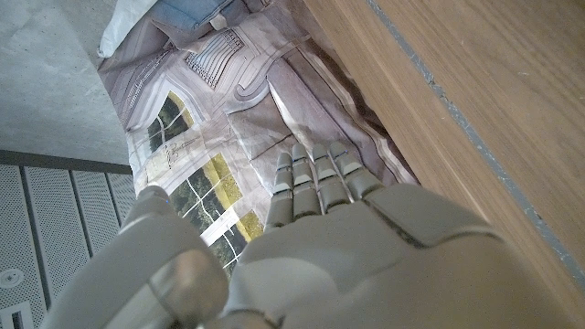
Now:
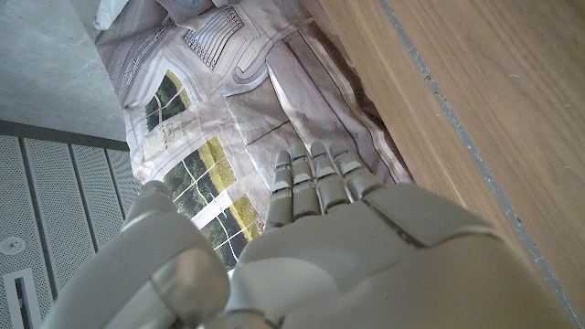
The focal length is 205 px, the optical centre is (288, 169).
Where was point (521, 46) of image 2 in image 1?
[528, 45]
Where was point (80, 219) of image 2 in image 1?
[81, 246]
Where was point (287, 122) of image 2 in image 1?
[290, 135]
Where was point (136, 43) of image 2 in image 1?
[138, 68]
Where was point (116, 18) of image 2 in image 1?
[119, 46]
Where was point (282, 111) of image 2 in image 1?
[285, 124]
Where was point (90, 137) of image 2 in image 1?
[91, 162]
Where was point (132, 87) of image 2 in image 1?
[134, 110]
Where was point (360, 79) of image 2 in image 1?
[360, 90]
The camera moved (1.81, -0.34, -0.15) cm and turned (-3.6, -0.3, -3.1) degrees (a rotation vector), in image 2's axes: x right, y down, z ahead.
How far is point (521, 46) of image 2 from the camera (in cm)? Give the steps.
Match in image 1: (528, 45)
Lens distortion: small, but non-square pixels can throw off triangulation
Depth ≈ 16.3 cm
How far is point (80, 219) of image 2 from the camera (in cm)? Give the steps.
Match in image 1: (81, 246)
Lens distortion: small
Without the rotation = (81, 246) rotated by (3.6, 0.3, 3.1) degrees = (84, 220)
Parallax in x = 84 − 80 = 4 px, too small to triangulate
Depth ≈ 114.2 cm
